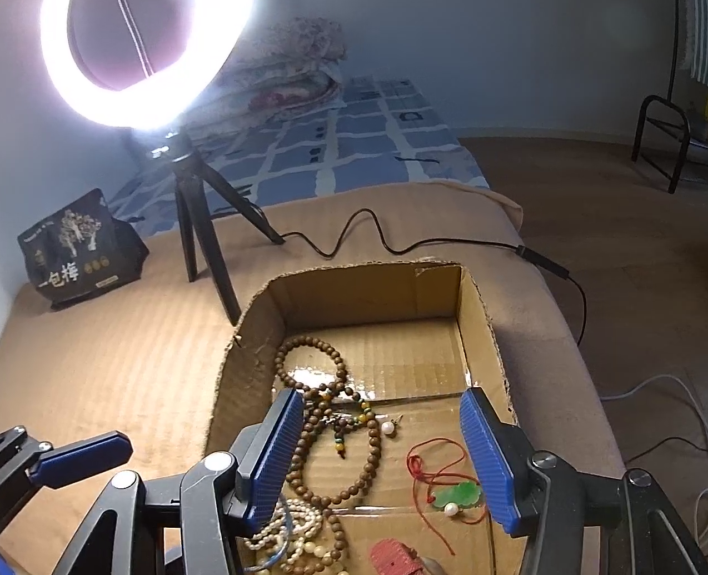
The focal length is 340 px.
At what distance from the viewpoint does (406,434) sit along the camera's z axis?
0.22 m

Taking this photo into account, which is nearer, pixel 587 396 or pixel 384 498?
pixel 384 498

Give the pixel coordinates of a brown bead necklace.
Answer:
(332, 436)

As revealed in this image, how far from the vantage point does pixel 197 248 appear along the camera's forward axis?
0.46 m

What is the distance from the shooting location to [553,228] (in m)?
0.87

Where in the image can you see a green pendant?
(457, 495)

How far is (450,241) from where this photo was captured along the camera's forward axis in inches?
14.76

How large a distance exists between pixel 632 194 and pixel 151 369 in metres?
1.50

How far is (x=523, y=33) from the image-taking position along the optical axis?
3.465 ft

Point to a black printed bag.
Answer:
[76, 247]

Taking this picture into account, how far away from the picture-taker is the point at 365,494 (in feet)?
0.64

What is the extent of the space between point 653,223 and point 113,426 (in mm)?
1431

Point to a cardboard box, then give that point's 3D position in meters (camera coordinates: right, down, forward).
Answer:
[365, 269], at (0.009, -0.014, 0.265)

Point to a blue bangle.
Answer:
(277, 548)

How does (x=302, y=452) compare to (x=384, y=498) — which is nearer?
(x=384, y=498)

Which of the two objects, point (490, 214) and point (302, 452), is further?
point (490, 214)

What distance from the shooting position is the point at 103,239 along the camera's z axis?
0.40 metres

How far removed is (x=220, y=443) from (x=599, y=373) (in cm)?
66.9

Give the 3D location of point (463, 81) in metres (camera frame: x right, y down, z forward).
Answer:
(0.463, -0.922, 1.260)

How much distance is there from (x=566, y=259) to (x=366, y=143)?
585mm

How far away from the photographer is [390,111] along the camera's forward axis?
86.2cm

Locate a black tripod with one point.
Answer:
[192,226]

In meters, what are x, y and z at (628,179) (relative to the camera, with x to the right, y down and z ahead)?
(1.132, -0.477, 1.036)
